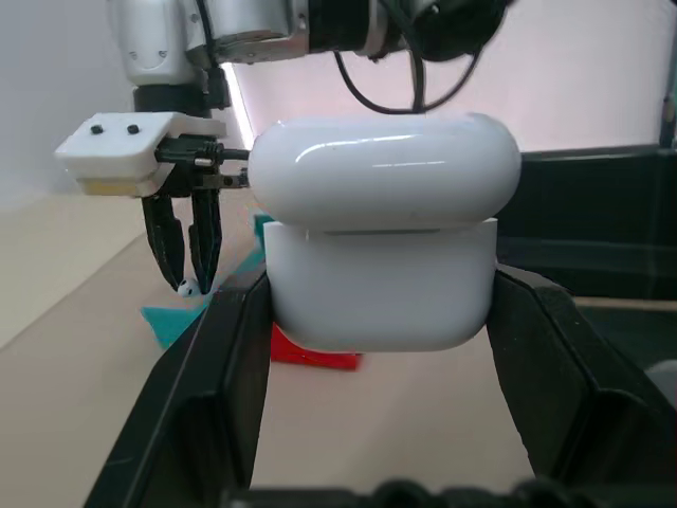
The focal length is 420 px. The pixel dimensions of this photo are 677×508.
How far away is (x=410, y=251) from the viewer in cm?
8.4

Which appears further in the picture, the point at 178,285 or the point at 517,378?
the point at 178,285

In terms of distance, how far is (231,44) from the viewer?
245mm

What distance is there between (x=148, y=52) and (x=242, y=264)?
0.160 m

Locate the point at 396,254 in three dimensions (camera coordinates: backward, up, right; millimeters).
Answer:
(-84, 0, 11)

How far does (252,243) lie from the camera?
1.234 feet

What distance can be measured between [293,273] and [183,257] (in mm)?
217

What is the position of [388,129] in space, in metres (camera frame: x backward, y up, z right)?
(-0.070, 0.021, 0.008)

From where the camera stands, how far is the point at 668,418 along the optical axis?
2.18 inches

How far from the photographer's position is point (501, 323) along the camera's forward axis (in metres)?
0.087

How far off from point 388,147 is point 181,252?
238 mm

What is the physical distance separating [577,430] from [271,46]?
0.853 feet

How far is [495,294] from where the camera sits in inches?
3.52

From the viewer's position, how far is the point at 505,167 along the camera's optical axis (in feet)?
0.231

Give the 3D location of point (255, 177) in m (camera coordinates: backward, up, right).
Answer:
(-0.073, 0.014, -0.015)

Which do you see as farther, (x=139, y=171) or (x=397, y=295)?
(x=139, y=171)

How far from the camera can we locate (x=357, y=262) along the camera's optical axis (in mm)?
85

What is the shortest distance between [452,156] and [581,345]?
0.036 m

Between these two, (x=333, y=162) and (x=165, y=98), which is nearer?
(x=333, y=162)

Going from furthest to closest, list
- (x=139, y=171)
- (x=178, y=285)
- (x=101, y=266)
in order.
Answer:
1. (x=101, y=266)
2. (x=178, y=285)
3. (x=139, y=171)

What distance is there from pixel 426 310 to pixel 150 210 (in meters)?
0.221

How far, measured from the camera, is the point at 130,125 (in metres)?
0.206

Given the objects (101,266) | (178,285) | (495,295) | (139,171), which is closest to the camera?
(495,295)
